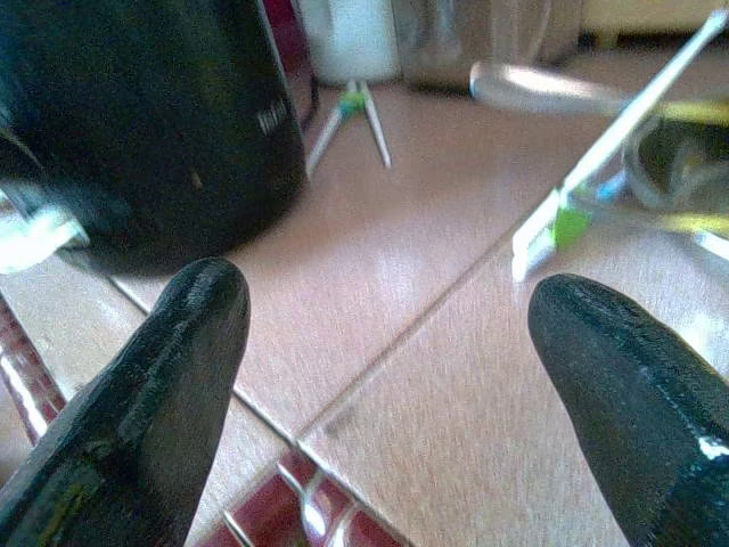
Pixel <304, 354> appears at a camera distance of 179 mm.
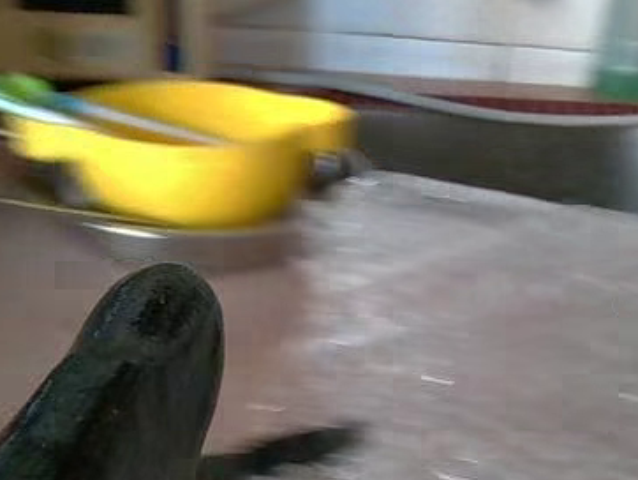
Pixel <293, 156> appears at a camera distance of 340 mm.
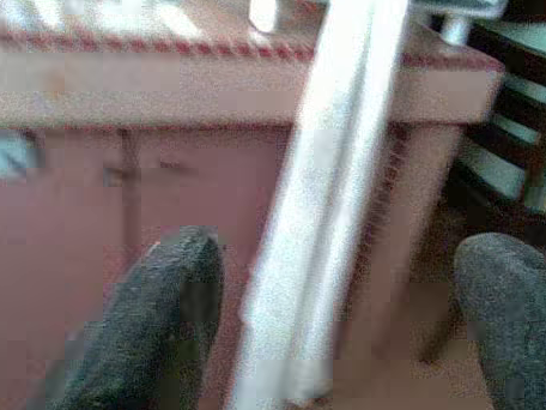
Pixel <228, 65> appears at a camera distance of 461 mm.
